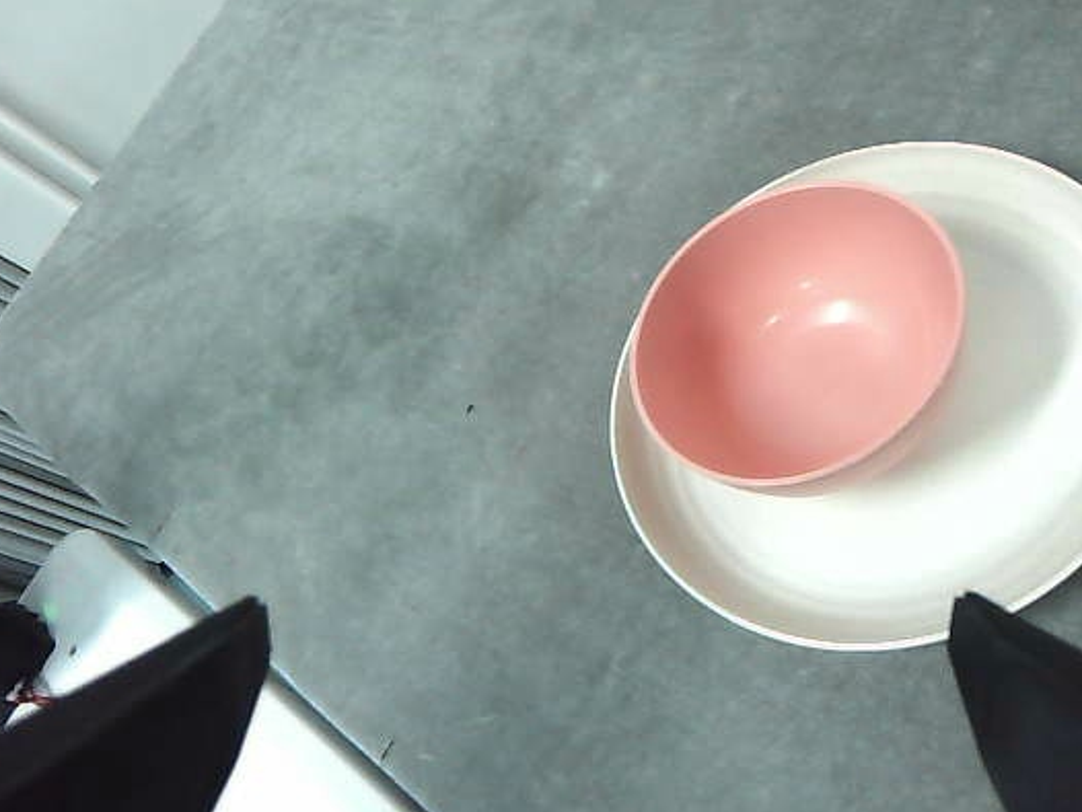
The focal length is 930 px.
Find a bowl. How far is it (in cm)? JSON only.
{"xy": [799, 334], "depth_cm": 38.4}
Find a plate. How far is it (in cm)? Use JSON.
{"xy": [1046, 447], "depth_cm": 31.9}
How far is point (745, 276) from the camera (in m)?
0.38
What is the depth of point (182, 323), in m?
0.60
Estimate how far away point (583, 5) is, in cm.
54.2
